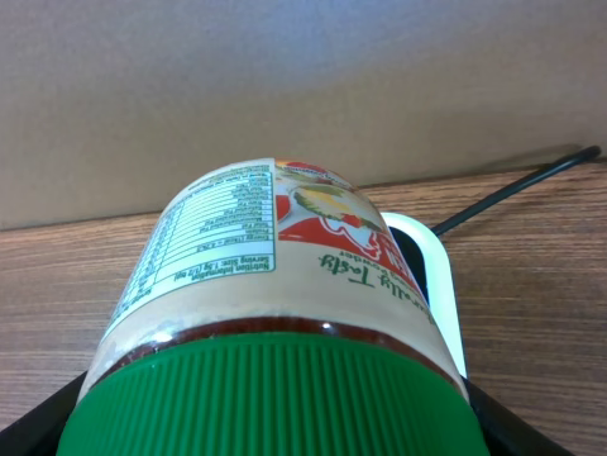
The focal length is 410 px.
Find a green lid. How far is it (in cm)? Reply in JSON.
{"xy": [271, 393], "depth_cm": 5.3}
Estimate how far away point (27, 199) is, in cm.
29.8
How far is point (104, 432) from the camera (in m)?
0.056
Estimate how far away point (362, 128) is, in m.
0.191
